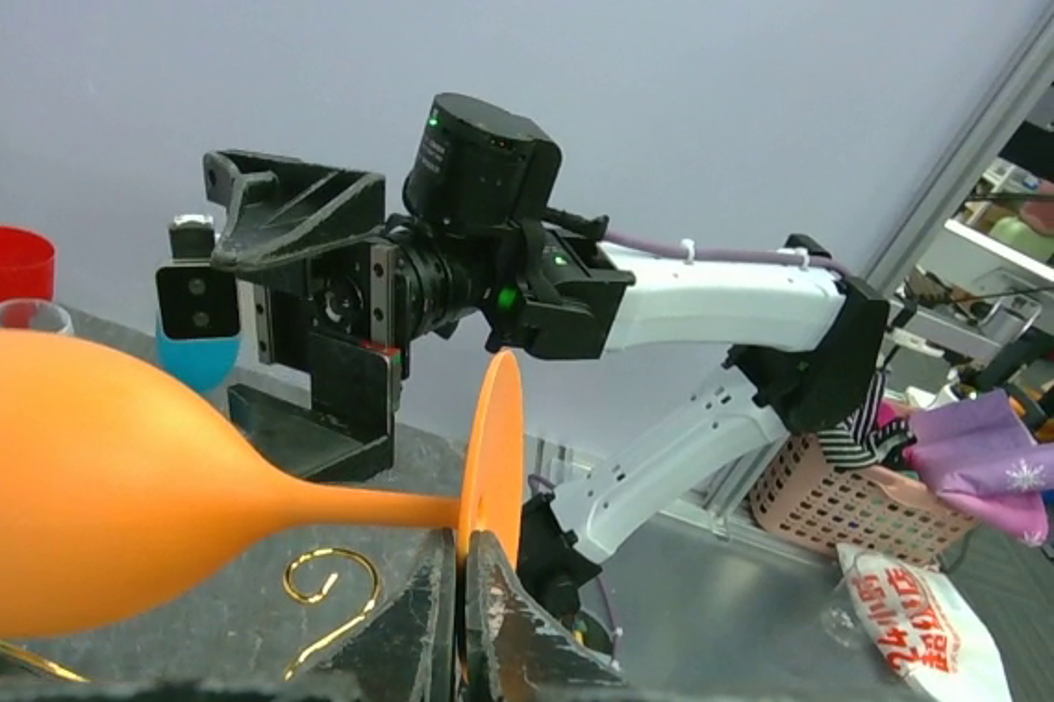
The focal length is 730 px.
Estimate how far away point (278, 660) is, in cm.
61.2
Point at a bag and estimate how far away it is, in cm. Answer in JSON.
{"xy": [910, 634], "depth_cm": 82.7}
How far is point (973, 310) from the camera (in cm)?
90.0
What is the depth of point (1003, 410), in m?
0.94
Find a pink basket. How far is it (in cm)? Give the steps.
Location: (814, 504)
Edge pixels: (762, 473), (947, 548)
Apparent size = sqrt((947 - 762)^2 + (548 - 473)^2) = 200 px
Actual size ≈ 24.6 cm
Distance from the camera = focal length * actual size / apparent size = 730 * 24.6 / 200 = 89.8 cm
